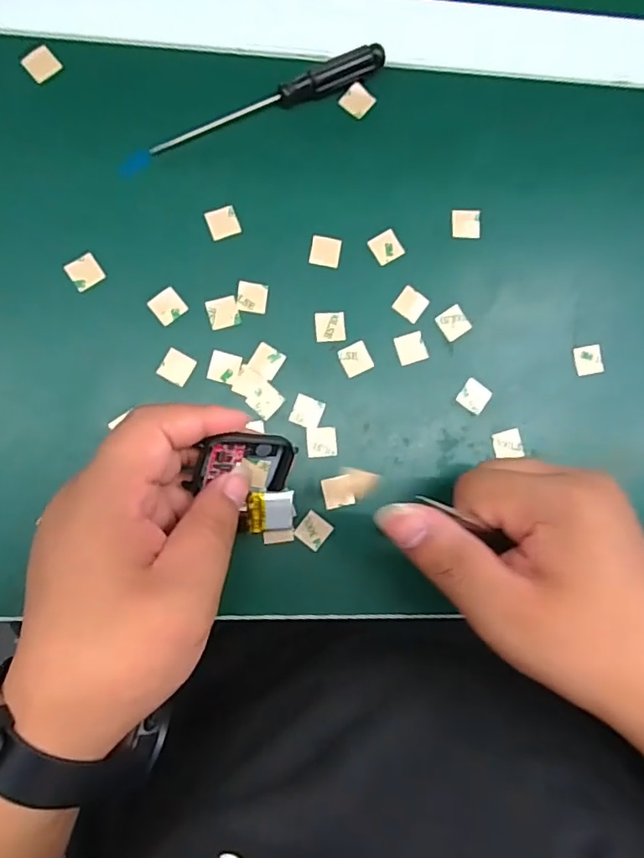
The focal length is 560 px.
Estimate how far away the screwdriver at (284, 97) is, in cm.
29.3
